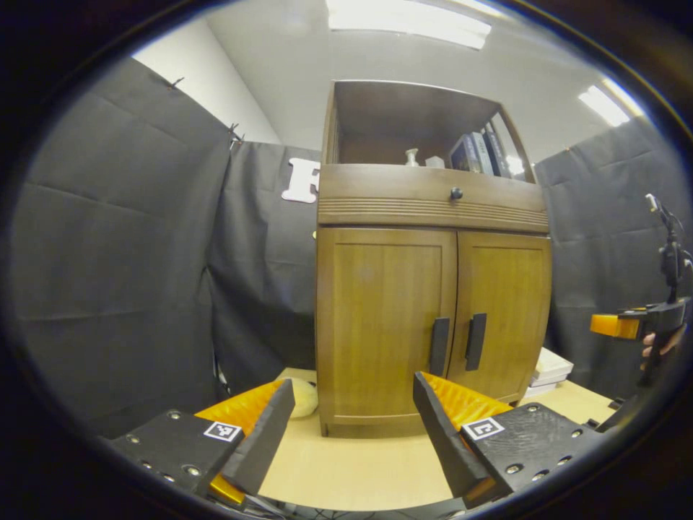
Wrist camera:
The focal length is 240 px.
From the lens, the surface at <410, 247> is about 0.456 m away.
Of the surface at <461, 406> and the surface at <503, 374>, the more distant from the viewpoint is the surface at <503, 374>.
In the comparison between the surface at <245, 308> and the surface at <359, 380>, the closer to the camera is the surface at <359, 380>.
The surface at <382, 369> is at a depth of 0.444 m.
